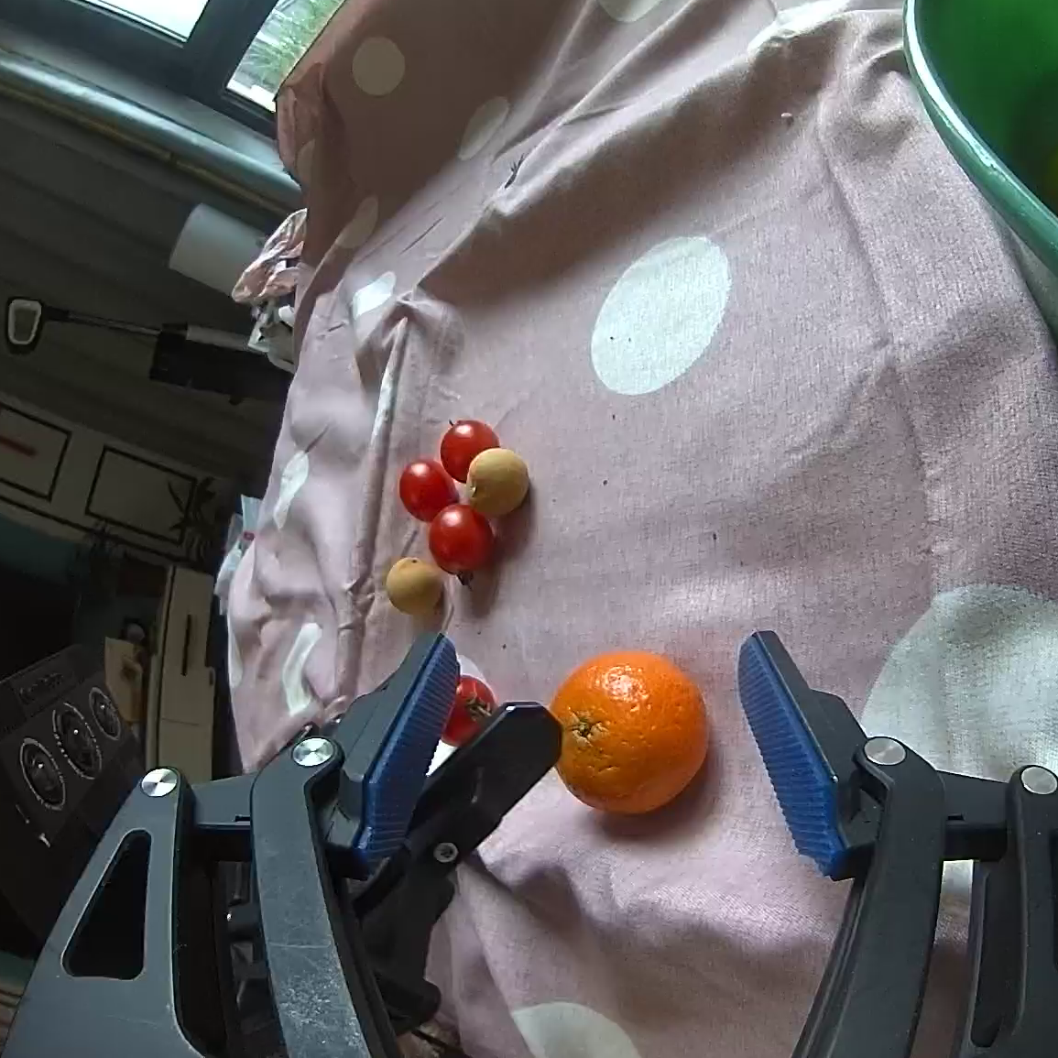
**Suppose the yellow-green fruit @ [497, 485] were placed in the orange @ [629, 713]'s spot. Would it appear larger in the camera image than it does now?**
yes

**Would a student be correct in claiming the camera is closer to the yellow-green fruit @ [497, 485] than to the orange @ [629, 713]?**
no

